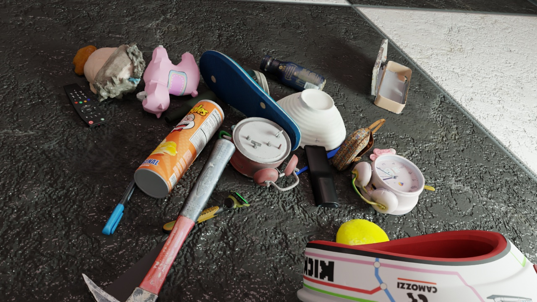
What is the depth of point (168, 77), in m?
0.750
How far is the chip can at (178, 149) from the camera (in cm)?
67.6
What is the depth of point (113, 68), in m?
0.728
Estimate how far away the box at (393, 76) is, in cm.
102.1
